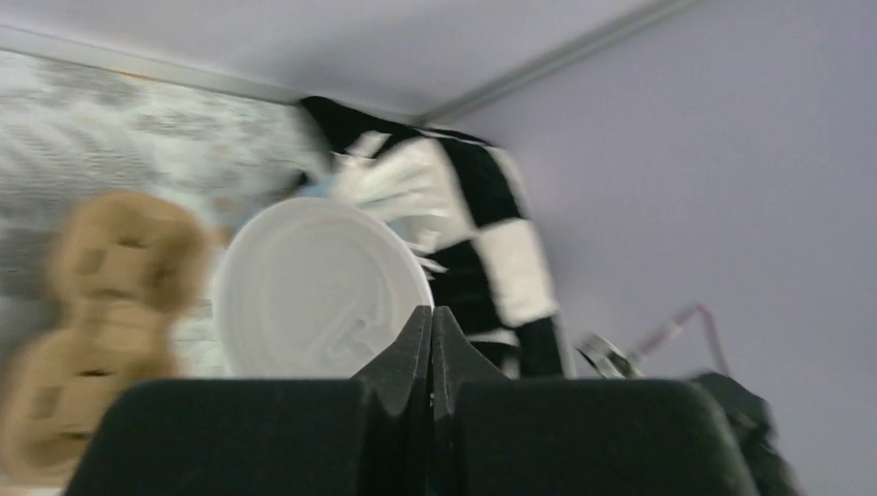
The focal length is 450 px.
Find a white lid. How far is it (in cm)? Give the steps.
Location: (324, 284)
Edge pixels: (215, 288), (428, 288)
Span in pixels = 428 - 215 = 213 px
True span ≈ 8.2 cm
Distance = focal length × true span / span in pixels = 450 × 8.2 / 213 = 17.3 cm
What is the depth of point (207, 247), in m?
0.399
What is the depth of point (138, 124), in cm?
45.4
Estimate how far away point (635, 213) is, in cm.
77.5
